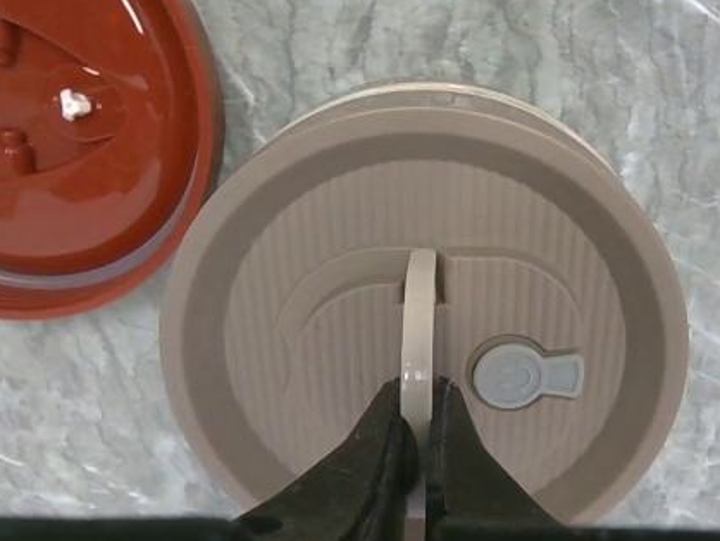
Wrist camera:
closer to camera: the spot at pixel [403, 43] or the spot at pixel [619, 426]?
The spot at pixel [619, 426].
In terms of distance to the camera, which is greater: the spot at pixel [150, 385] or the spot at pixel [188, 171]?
The spot at pixel [150, 385].
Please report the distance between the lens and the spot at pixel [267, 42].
19.1 cm.
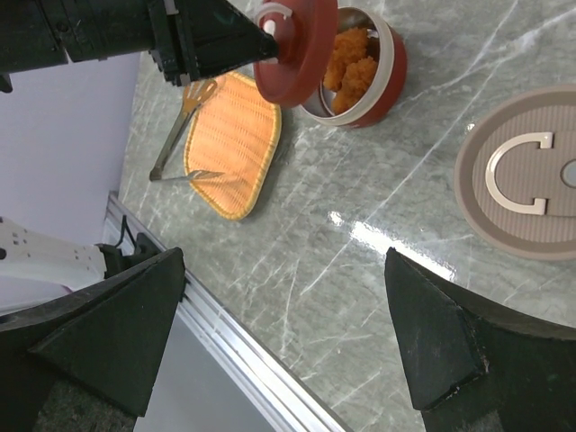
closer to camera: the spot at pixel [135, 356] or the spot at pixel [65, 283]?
The spot at pixel [135, 356].
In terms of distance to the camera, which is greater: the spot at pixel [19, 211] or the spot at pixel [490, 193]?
The spot at pixel [19, 211].
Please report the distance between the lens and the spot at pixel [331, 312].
42.7 cm.
